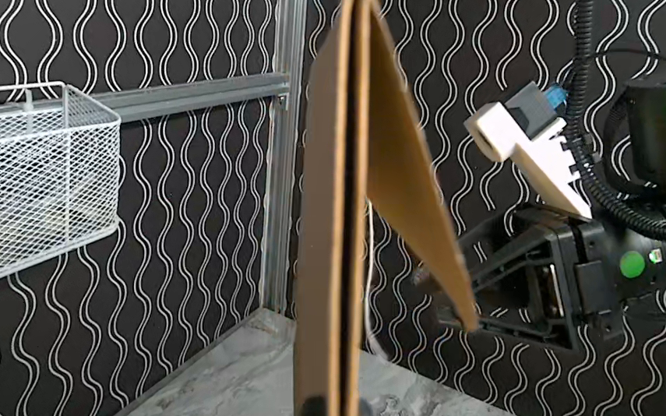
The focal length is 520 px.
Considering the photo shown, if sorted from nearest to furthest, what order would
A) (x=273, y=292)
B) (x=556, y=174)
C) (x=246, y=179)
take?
1. (x=556, y=174)
2. (x=246, y=179)
3. (x=273, y=292)

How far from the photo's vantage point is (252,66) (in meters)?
0.87

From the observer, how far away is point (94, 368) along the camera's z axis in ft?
2.39

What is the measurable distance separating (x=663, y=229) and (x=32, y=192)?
1.509 feet

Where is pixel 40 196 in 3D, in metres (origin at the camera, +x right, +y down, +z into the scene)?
(-0.243, -0.012, 0.443)

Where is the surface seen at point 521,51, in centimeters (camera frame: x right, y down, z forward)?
(26.7, -20.9, 71.2)

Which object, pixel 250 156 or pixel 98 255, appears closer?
pixel 98 255

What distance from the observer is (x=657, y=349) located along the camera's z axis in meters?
0.73

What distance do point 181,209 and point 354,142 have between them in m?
0.76

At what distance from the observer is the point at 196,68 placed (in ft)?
2.49

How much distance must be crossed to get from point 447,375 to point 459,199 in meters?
0.29

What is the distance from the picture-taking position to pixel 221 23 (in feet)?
2.55

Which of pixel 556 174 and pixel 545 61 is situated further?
pixel 545 61

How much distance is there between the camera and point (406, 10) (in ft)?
2.59

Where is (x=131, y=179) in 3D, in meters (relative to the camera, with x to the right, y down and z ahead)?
(-0.268, -0.040, 0.704)

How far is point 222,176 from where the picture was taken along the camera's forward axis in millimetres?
868

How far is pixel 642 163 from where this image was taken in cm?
33.1

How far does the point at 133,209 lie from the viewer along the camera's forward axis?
72.1 cm

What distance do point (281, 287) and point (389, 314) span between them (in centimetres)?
22.7

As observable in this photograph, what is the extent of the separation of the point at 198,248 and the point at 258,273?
189mm

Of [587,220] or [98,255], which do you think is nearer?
[587,220]

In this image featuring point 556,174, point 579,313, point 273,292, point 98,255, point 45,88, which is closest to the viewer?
point 579,313
